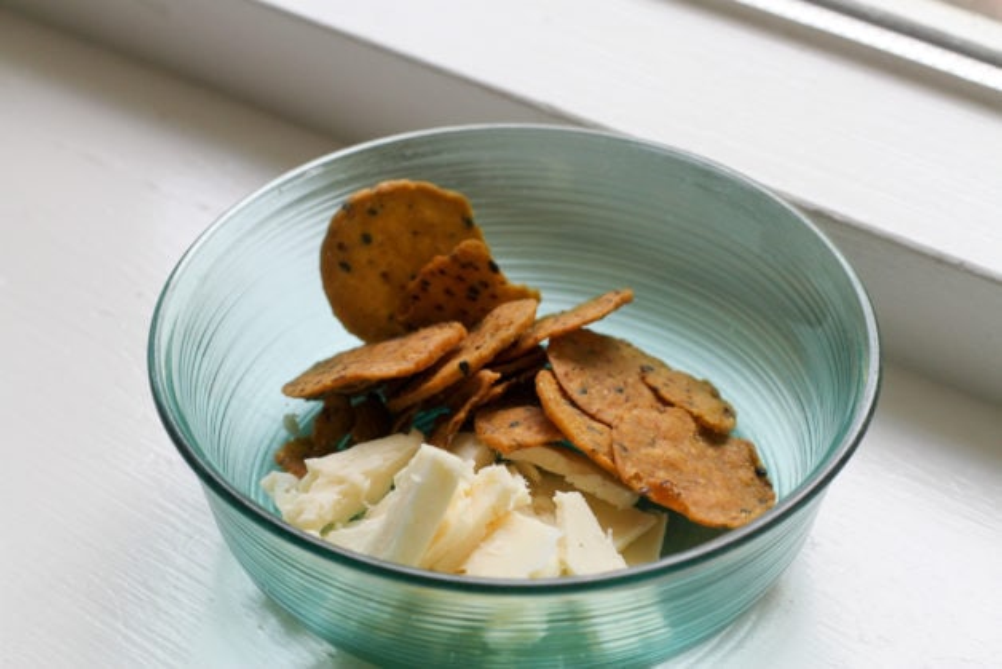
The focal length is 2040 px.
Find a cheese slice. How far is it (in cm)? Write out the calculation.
Pixel: (340, 482)
Edge pixels: (280, 510), (420, 444)
Apparent size = √((420 - 280)² + (510 - 444)²) = 155 px
True size ≈ 3.2 cm
Distance from the camera = focal length × true size / apparent size = 2040 × 3.2 / 155 = 42.1 cm
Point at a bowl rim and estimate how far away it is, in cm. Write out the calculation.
Pixel: (543, 583)
Edge pixels: (153, 385), (875, 398)
Apparent size = √((875 - 153)² + (398 - 385)²) = 722 px
True size ≈ 13.3 cm
Distance from the camera = focal length × true size / apparent size = 2040 × 13.3 / 722 = 37.6 cm
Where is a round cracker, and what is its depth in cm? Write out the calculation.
Pixel: (377, 361)
Edge pixels: (283, 391), (466, 332)
Apparent size = √((466 - 283)² + (391 - 332)²) = 192 px
True size ≈ 4.1 cm
Distance from the camera = focal length × true size / apparent size = 2040 × 4.1 / 192 = 43.6 cm
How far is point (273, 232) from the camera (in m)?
0.472
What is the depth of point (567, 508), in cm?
40.8
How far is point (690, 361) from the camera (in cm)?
48.1
